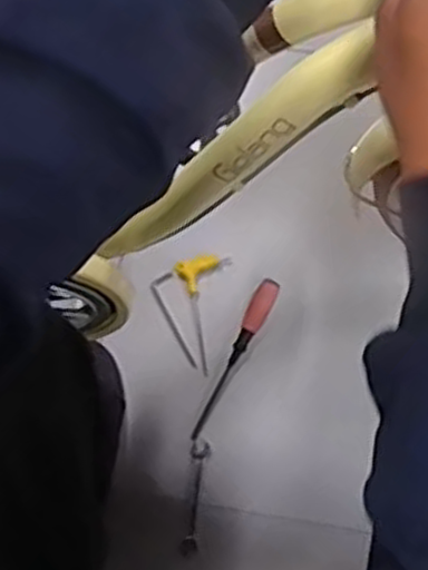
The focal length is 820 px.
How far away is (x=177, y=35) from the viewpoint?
0.989 feet

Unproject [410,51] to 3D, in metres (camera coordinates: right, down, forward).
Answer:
(0.076, -0.090, 0.305)

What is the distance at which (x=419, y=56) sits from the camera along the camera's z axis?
0.993ft

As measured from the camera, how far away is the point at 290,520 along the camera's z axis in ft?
2.995

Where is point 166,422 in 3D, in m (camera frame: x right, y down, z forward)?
(-0.053, 0.157, 0.984)

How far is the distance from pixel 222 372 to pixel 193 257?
0.480 ft

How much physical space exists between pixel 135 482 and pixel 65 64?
74.0 cm

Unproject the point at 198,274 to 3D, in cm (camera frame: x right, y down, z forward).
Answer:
(-1.8, -1.4, 102.5)

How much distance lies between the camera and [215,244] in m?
1.028

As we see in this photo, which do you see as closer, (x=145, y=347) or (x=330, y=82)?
(x=330, y=82)

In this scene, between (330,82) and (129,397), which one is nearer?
(330,82)

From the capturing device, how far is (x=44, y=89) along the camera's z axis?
29.8cm

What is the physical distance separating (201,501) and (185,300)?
23.3cm

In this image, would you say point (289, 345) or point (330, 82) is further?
point (289, 345)

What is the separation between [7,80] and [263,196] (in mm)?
732

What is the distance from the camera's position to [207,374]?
99.3 cm

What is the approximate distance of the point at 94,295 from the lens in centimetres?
77.1

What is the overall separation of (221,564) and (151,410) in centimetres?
18.6

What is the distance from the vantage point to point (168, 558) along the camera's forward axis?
95.0 centimetres

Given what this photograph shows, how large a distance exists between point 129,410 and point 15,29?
0.735 m

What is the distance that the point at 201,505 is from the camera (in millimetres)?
955
